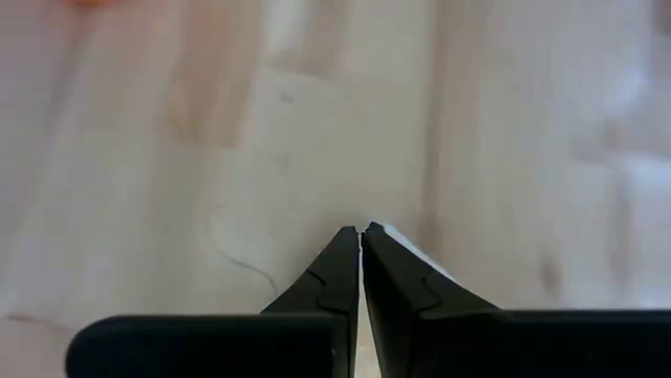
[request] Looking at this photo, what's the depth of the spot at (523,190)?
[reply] 187 mm
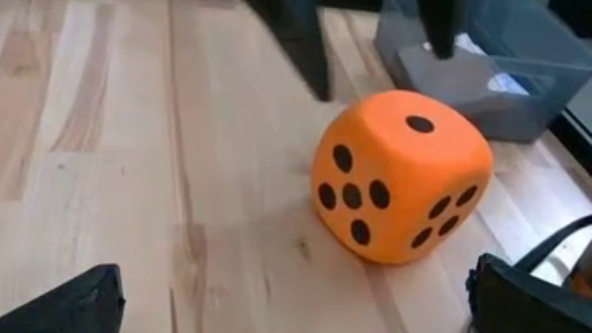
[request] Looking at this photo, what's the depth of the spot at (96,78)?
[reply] 424 mm
